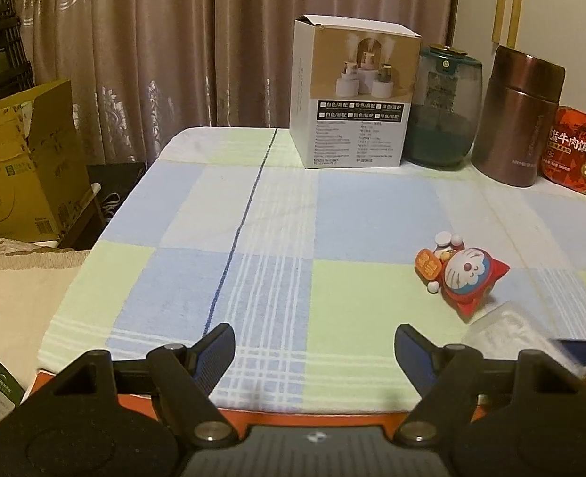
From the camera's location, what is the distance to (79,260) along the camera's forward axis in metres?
0.700

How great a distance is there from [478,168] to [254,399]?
1.490 feet

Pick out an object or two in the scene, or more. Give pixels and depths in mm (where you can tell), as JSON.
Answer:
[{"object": "white carton", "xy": [354, 122], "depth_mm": 410}, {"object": "teal glass jar", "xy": [446, 110]}, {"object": "brown steel canister", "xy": [521, 117], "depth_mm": 388}]

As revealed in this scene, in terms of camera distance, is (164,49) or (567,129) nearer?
(567,129)

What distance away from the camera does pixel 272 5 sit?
106.7 cm

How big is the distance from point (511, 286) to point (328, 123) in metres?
0.274

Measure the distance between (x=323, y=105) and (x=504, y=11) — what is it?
778 millimetres

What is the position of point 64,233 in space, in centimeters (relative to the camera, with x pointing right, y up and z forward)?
(-65.9, 1.7, 85.9)

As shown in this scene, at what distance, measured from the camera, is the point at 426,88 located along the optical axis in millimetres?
398

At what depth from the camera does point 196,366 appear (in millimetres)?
102

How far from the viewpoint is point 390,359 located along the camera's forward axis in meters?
0.228

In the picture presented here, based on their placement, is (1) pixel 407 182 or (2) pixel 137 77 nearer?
(1) pixel 407 182

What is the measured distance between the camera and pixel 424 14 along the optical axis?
3.578 ft

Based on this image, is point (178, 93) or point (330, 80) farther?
point (178, 93)

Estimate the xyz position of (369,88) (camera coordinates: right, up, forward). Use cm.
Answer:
(8.8, 17.8, 38.4)

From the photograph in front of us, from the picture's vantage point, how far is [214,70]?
122.3cm

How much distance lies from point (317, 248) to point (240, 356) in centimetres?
13.1

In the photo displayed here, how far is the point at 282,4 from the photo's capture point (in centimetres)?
108.1
